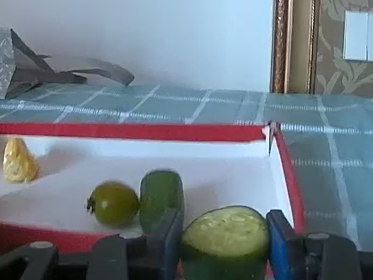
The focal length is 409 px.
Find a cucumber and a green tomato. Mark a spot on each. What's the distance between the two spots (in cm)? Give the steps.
Cucumber: pixel (159, 195), depth ≈ 28.4 cm
Green tomato: pixel (112, 203), depth ≈ 27.8 cm
Offset across the image ≈ 3.4 cm
Depth offset = 28.4 - 27.8 = 0.6 cm
Straight-line distance = √(offset across the image² + depth offset²) = √(3.4² + 0.6²) = 3.5 cm
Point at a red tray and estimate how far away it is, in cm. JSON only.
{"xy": [284, 154], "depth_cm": 35.0}
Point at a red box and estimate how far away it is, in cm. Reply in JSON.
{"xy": [292, 179], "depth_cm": 29.7}
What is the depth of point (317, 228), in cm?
30.0
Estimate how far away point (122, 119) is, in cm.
53.8
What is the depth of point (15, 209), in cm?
30.0
